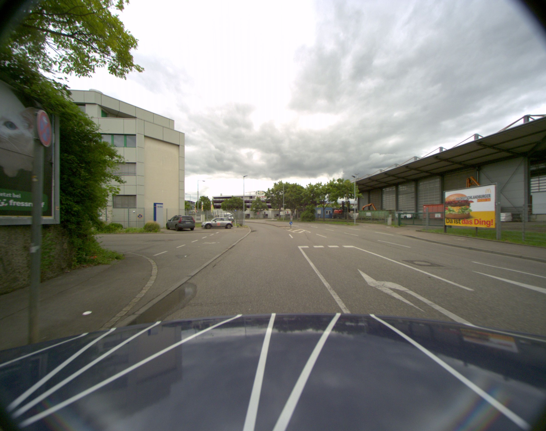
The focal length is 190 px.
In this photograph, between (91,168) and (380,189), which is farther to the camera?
(380,189)

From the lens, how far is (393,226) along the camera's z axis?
22.8m

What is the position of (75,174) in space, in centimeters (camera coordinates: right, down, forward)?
(-569, -125, 549)

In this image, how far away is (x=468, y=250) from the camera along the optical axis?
920 cm

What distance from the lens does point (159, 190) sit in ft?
83.2

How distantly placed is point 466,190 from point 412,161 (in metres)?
20.9

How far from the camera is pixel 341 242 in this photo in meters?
10.8

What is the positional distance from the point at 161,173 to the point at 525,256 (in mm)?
32272

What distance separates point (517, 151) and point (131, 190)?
153 feet

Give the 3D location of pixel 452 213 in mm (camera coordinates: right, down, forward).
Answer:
(13192, -328, 14153)

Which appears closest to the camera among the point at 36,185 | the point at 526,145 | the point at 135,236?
the point at 36,185

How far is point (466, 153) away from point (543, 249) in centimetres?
2399

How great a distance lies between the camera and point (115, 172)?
6.13 metres

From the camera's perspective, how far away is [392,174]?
38278 millimetres

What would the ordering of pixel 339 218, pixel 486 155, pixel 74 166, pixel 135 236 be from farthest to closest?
pixel 339 218, pixel 486 155, pixel 135 236, pixel 74 166

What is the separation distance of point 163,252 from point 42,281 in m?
4.77

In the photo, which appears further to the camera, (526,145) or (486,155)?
(486,155)

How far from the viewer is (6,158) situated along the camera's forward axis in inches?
144

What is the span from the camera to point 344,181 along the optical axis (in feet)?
109

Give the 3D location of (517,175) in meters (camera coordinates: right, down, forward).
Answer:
(30.12, -5.18, 23.70)

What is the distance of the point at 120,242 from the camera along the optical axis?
12.5 metres

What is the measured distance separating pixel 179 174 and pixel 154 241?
17216mm

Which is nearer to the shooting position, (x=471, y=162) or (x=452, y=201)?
(x=452, y=201)
